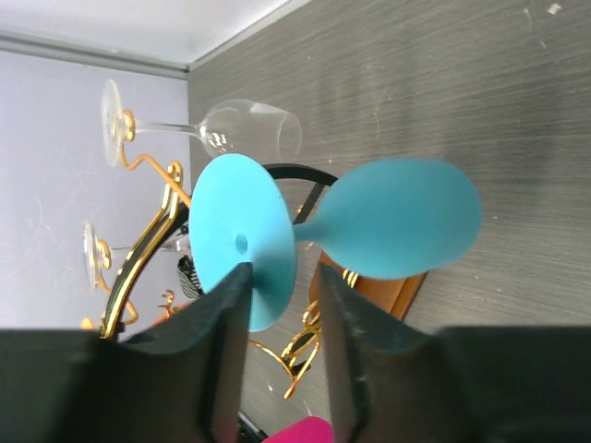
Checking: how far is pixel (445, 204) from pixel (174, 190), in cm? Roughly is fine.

16

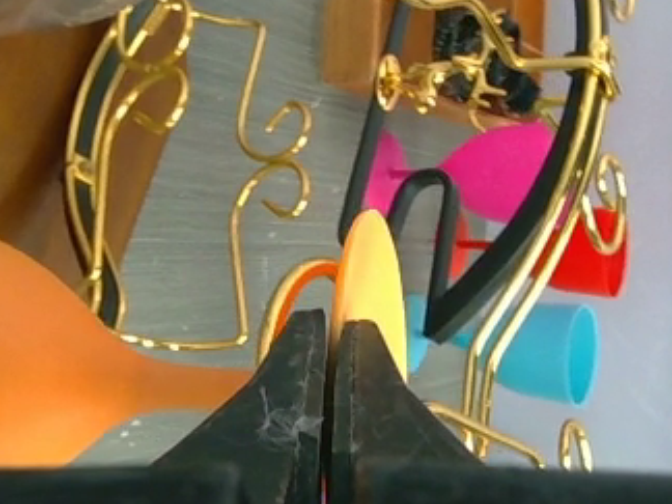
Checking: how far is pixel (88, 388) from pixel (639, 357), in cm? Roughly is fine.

80

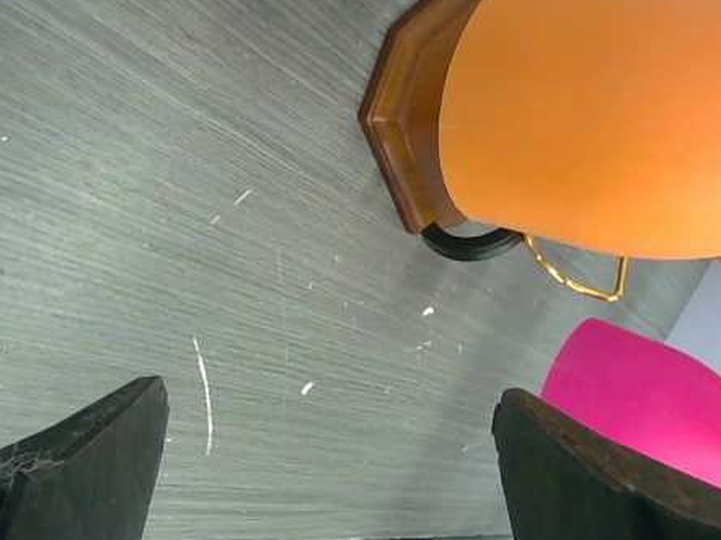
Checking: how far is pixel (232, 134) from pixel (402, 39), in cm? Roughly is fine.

10

